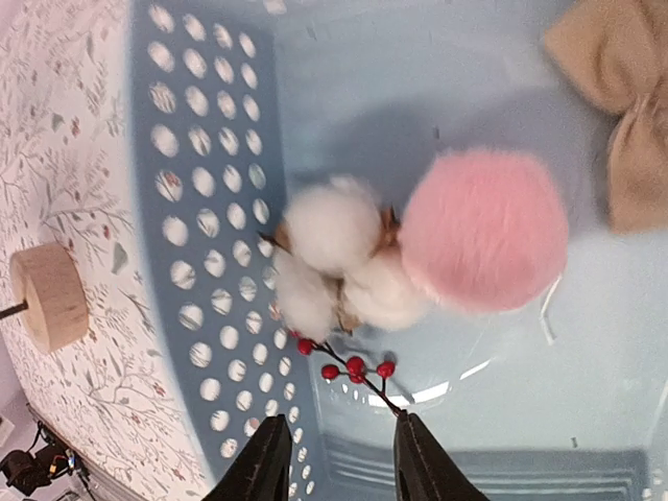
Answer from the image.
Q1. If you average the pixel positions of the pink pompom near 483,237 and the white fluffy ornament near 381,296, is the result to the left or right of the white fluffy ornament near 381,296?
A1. right

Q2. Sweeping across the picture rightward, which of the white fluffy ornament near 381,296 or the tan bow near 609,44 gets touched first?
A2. the white fluffy ornament

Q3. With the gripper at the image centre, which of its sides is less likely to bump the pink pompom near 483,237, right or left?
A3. left

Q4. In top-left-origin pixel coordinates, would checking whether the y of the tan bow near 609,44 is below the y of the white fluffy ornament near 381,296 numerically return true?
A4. yes

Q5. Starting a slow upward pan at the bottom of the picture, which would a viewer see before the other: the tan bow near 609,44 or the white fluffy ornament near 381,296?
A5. the white fluffy ornament

